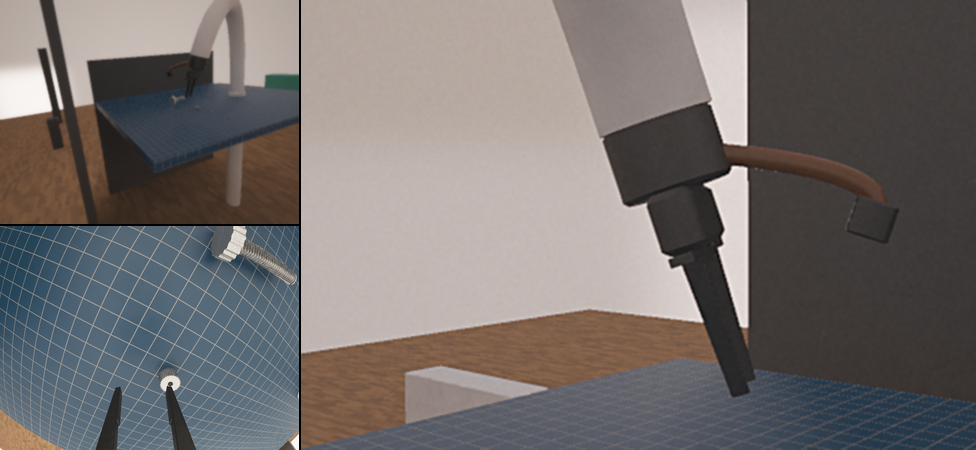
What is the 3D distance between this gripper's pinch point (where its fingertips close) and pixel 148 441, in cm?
18.4

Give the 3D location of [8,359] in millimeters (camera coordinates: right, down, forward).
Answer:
(-229, 36, 169)

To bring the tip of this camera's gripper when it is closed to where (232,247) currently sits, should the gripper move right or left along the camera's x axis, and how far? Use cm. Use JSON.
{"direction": "right", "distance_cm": 7.5}

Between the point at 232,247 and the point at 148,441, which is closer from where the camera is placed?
the point at 232,247

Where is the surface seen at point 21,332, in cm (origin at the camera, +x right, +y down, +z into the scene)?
(-17.5, -0.8, 15.7)

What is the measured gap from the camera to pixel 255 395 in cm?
20.6

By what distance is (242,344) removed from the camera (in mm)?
174

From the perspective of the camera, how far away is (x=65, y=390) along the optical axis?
18.7 cm

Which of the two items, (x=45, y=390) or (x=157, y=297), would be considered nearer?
(x=157, y=297)

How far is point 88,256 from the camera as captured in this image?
13.5 cm

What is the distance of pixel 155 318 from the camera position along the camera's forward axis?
0.524 feet

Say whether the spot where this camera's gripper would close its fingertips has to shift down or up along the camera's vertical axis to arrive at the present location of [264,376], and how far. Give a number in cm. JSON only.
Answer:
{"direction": "down", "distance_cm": 2.2}

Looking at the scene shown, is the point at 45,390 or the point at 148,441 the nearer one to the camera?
the point at 45,390

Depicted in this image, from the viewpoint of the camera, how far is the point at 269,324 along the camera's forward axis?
0.17 meters

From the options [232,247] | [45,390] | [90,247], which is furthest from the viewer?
[45,390]

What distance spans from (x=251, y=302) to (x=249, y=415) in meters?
0.22

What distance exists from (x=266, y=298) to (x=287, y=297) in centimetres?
5.0

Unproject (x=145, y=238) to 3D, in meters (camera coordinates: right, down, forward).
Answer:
(-0.004, -0.102, 0.132)

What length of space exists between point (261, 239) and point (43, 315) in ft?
0.96

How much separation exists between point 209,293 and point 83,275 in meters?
0.14

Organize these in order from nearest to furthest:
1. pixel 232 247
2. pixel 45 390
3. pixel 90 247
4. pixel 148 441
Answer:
pixel 232 247, pixel 90 247, pixel 45 390, pixel 148 441

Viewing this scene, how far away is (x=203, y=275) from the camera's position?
0.15m

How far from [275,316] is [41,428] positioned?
45.9 cm

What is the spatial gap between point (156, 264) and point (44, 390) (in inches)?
9.27

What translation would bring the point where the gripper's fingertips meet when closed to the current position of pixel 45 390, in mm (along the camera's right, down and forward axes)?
(-155, 42, 77)

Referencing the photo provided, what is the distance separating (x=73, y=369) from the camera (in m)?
0.18

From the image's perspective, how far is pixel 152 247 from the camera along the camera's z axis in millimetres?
136
